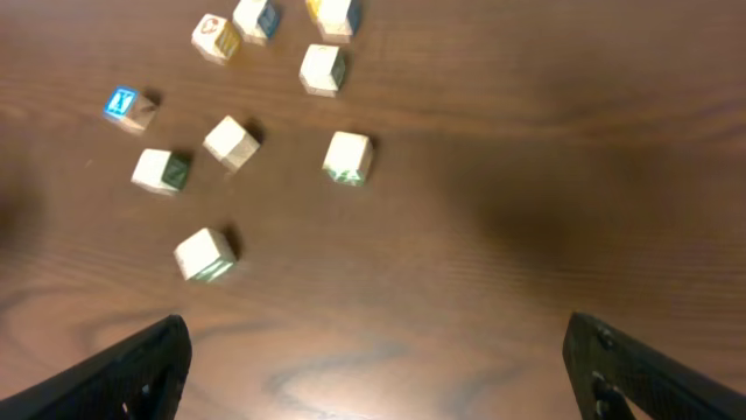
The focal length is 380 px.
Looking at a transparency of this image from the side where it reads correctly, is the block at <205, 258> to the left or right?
Left.
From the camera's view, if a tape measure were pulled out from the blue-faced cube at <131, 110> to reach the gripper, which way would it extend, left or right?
Right.
